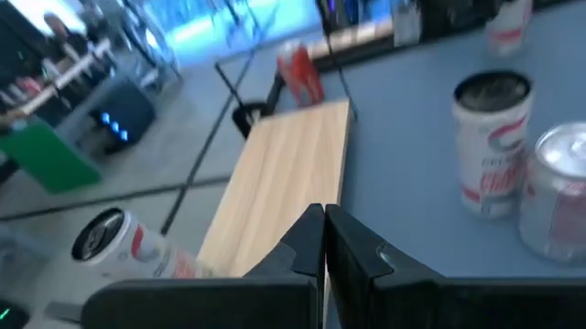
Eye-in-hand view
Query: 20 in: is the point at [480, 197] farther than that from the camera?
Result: No
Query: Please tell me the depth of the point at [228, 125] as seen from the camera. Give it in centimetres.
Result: 248.4 cm
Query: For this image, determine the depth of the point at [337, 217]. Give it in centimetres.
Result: 9.1 cm
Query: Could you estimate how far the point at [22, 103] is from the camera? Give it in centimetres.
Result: 253.0 cm
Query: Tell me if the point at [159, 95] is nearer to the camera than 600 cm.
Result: Yes
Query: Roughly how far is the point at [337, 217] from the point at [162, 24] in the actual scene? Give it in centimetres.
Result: 469.6 cm
